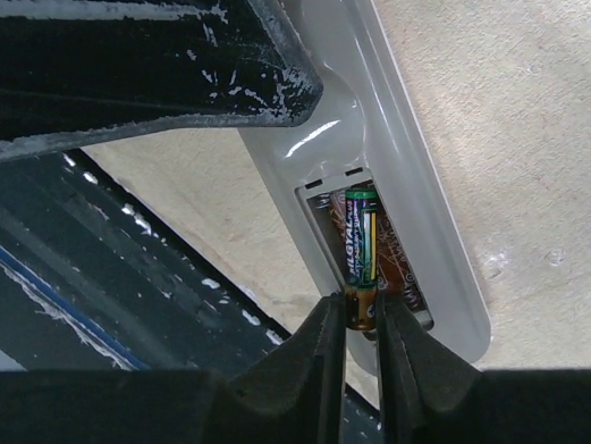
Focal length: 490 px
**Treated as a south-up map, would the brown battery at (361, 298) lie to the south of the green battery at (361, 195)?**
no

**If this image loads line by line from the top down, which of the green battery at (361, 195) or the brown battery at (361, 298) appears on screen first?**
the green battery

